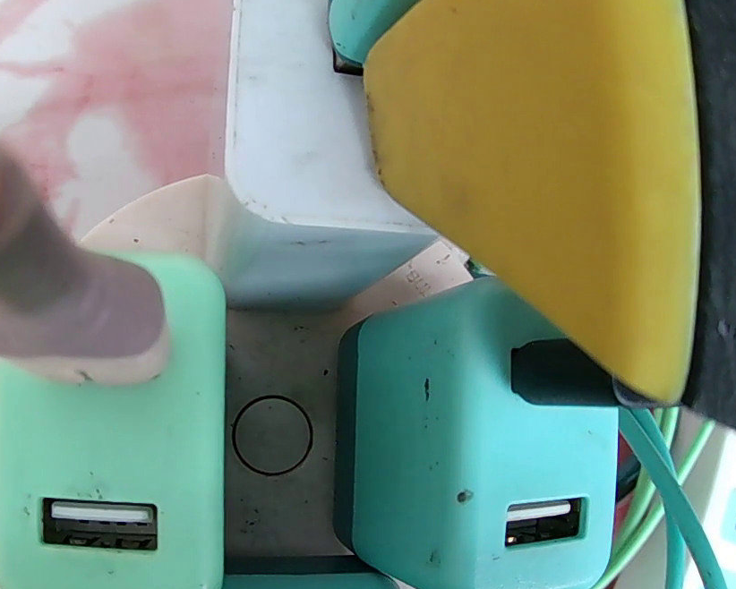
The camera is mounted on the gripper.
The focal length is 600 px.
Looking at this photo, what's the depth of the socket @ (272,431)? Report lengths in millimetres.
97
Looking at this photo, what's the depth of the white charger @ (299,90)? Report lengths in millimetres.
61
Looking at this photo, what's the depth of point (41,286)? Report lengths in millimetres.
39
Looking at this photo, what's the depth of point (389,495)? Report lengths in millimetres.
76
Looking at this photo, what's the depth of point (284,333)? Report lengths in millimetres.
100
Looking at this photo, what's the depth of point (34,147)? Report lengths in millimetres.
124
